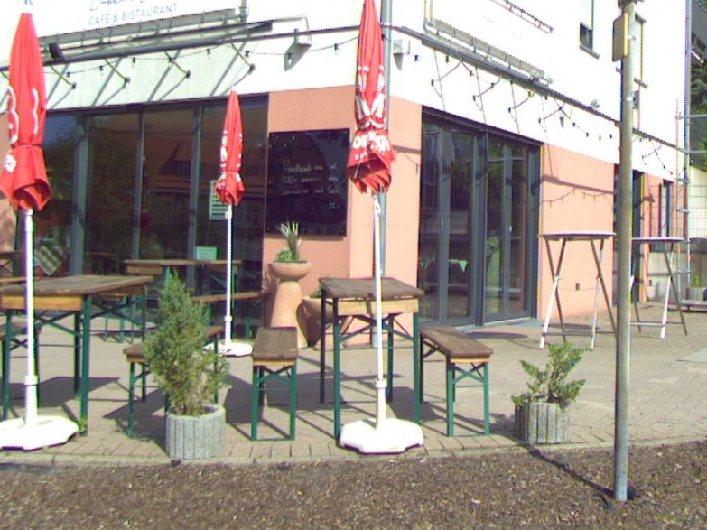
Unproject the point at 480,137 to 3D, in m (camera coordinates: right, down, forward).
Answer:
(1.62, -1.56, 11.24)

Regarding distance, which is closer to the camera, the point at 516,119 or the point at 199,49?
the point at 199,49

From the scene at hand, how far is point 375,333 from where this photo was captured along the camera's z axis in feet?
29.4

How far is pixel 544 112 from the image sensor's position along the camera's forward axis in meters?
12.6

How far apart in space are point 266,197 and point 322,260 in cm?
87

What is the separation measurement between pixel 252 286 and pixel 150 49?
2720mm

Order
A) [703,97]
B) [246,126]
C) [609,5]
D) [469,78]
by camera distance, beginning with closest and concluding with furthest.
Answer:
[246,126]
[469,78]
[609,5]
[703,97]

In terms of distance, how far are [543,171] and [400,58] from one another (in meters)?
4.20

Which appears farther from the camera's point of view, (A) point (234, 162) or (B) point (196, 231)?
(B) point (196, 231)

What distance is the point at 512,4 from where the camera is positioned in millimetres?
11546

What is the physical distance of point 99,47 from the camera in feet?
33.8

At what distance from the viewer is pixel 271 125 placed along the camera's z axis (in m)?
9.21

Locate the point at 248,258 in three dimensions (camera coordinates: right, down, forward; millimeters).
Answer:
(-1140, -76, 9884)

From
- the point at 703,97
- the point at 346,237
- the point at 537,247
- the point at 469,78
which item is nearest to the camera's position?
the point at 346,237

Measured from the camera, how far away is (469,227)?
11247 millimetres

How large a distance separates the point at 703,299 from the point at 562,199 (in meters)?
3.29

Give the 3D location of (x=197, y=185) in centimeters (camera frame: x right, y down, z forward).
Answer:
(-172, -85, 995)

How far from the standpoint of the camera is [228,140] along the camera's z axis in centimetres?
795

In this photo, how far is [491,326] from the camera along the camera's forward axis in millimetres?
11142

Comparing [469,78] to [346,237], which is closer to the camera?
[346,237]

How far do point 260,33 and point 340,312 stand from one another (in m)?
5.20

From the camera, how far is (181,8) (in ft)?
32.2

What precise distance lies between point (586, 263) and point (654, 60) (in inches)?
211
